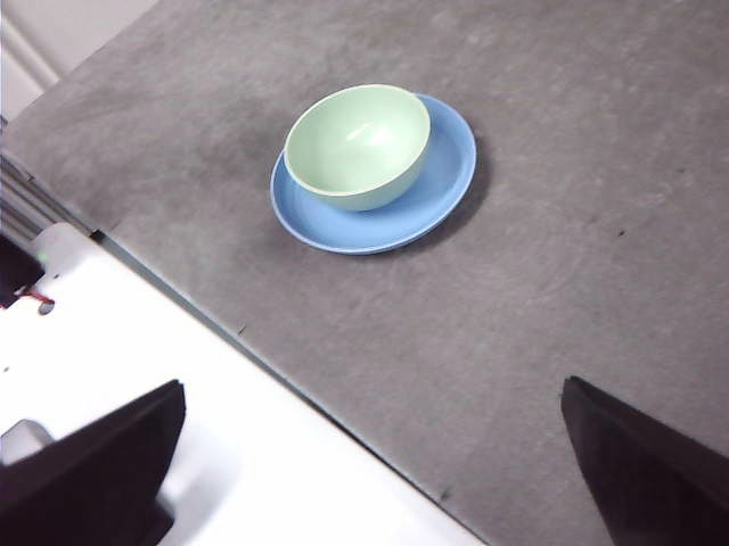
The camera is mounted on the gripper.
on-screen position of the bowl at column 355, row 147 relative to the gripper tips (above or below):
Above.
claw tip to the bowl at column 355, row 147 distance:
42.8 cm.
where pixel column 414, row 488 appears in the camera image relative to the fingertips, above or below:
Below.
